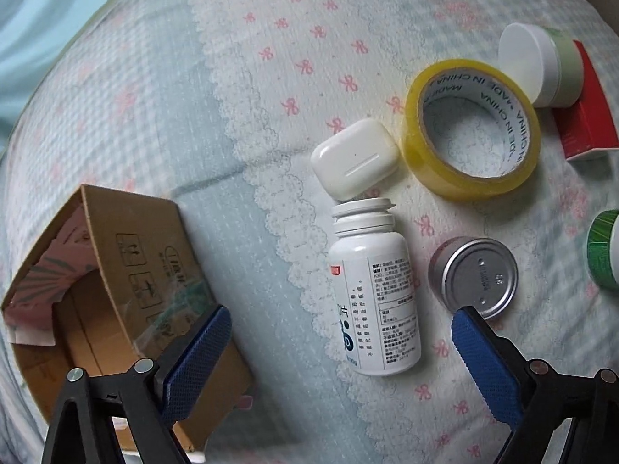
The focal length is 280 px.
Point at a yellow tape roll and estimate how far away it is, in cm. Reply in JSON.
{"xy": [476, 82], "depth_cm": 16.5}
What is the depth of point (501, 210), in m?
0.186
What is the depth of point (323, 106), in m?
0.199
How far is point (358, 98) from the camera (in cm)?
19.7
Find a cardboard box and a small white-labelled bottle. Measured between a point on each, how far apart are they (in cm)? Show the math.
Cardboard box: pixel (117, 314), depth ≈ 10.6 cm
Small white-labelled bottle: pixel (369, 256), depth ≈ 15.5 cm
Gap across the image ≈ 13.4 cm
Depth gap = 15.5 − 10.6 = 4.9 cm
Total distance = √(gap across the image² + depth gap²) = √(13.4² + 4.9²) = 14.3 cm
